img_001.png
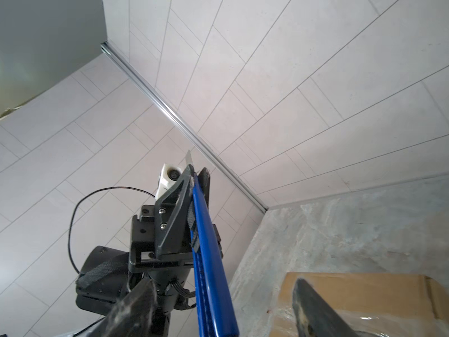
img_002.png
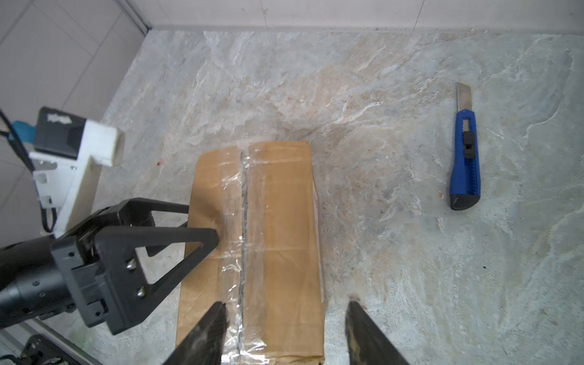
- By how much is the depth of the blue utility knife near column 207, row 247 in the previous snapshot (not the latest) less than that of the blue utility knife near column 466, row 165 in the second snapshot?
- 184mm
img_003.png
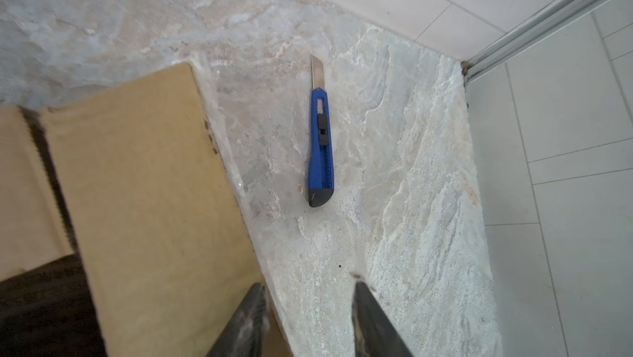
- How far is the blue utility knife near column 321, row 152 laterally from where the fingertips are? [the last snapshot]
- right 26mm
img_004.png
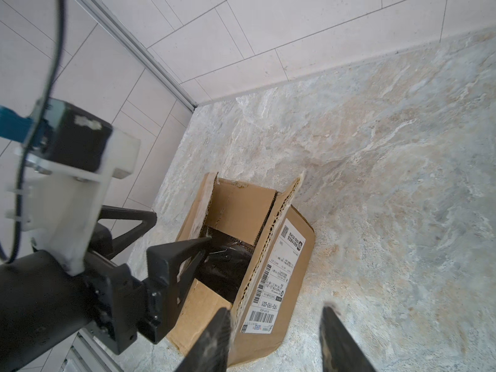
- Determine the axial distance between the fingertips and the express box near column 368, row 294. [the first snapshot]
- around 74mm
